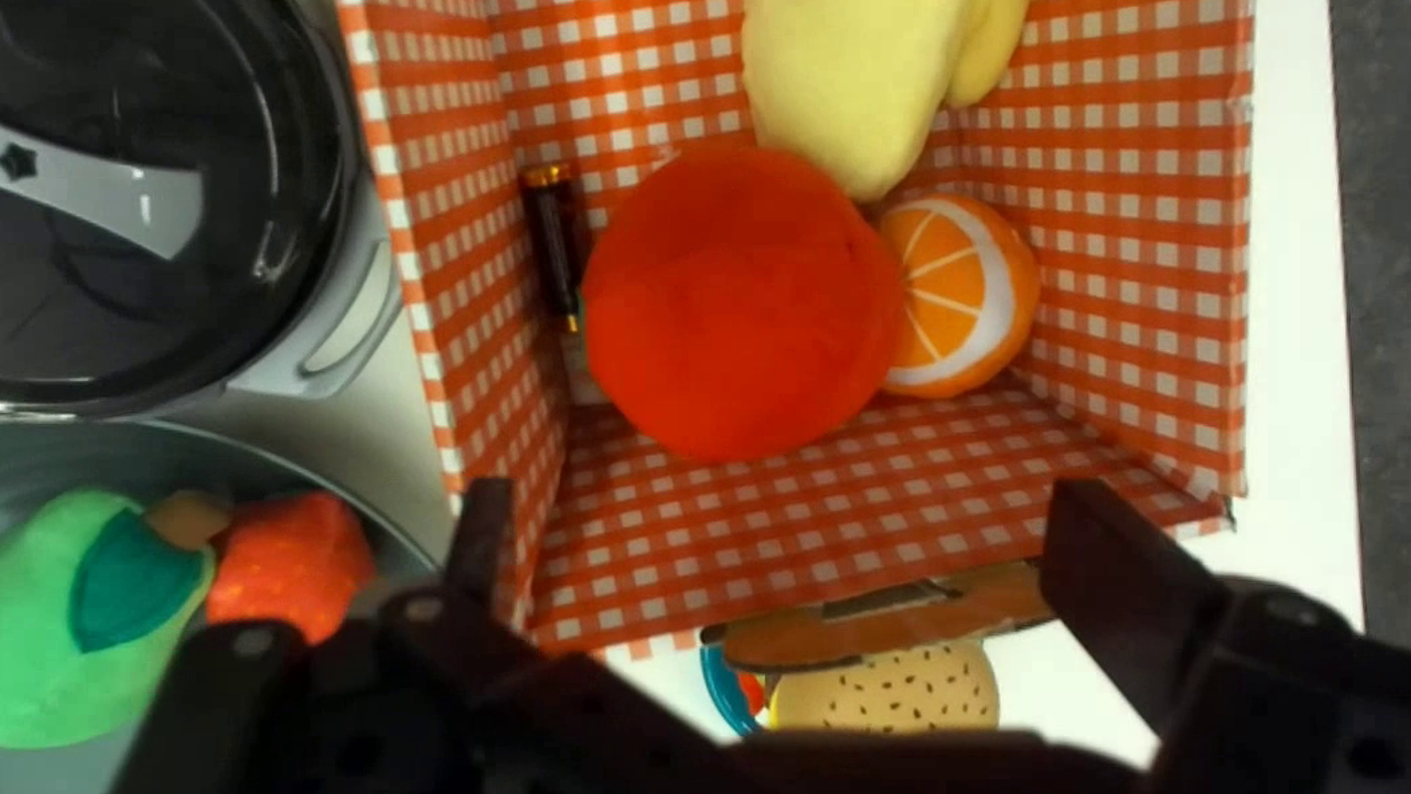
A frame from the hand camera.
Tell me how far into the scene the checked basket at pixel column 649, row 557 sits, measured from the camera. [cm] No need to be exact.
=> It's about 25cm away.
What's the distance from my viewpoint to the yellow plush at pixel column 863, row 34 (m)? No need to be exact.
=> About 0.24m.
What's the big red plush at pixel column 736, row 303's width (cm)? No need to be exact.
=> My estimate is 8cm.
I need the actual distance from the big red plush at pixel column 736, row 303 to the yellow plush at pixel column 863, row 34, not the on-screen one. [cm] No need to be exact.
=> I'd say 7cm.
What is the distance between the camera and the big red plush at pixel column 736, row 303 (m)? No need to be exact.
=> The depth is 0.23m.
